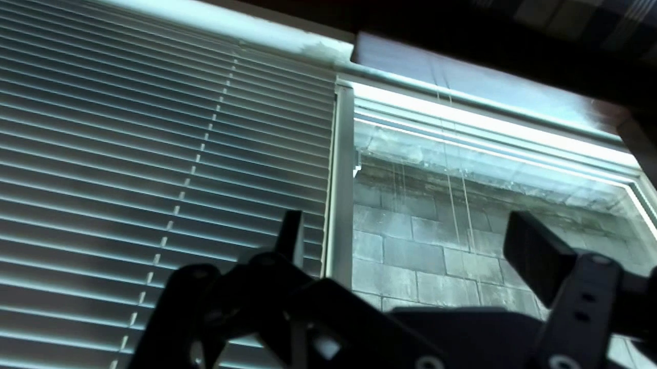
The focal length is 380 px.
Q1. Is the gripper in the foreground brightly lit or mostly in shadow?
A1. Mostly in shadow

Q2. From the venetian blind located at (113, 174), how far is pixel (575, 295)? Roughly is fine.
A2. 0.47 metres.

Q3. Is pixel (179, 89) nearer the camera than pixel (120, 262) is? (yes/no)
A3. No.

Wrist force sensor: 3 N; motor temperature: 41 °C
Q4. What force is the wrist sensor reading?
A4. The wrist sensor is reading a force of 3 N.

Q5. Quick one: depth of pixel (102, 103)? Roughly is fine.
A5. 0.51 metres.

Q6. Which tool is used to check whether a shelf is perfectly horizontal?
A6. A spirit level

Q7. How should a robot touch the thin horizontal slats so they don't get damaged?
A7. Gently, without bending them

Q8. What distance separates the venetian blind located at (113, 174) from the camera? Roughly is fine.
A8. 0.45 metres.

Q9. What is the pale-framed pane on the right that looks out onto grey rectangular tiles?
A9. A window

